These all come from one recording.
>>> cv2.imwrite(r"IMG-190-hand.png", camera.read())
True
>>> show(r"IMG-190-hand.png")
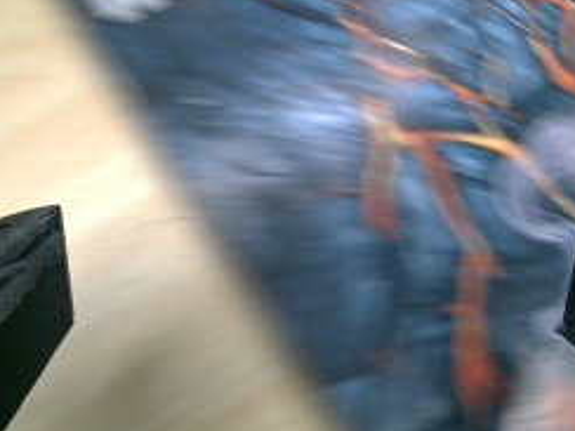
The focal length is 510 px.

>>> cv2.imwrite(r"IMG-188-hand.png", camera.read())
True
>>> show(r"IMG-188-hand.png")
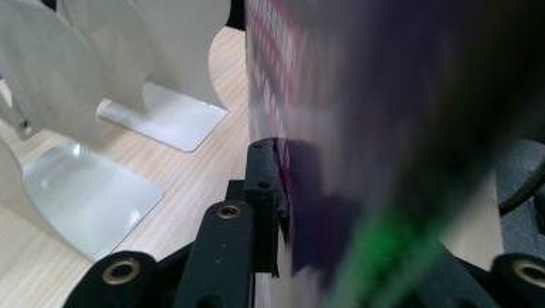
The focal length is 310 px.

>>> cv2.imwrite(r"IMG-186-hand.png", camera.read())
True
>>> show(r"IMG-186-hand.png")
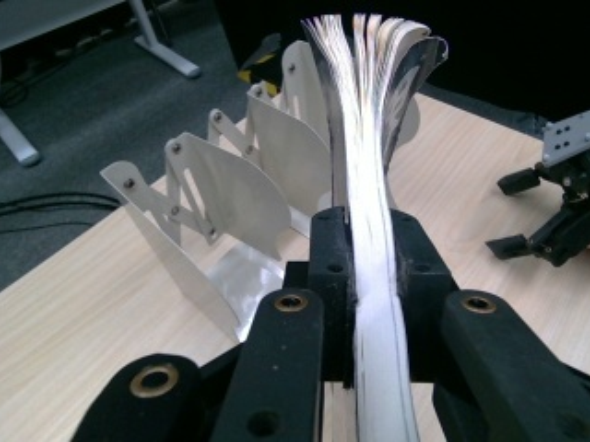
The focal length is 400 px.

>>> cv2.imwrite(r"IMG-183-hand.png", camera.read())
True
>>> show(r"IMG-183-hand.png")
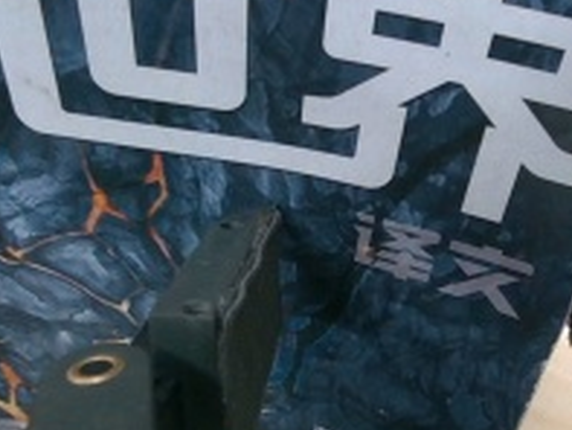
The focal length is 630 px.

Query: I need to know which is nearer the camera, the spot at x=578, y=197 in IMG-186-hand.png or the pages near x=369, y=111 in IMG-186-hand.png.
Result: the pages near x=369, y=111 in IMG-186-hand.png
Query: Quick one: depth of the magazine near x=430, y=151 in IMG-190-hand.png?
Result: 128mm
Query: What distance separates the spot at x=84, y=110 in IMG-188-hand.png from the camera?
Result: 265mm
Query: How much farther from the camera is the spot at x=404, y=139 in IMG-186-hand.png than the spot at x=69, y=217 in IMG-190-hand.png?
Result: 238mm
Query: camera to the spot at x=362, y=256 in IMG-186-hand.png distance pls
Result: 90mm
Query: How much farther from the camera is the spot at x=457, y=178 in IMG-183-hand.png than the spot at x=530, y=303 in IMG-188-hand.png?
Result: 28mm
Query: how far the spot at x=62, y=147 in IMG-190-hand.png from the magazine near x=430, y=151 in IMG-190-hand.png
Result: 95mm
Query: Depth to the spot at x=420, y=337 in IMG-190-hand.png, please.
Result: 108mm
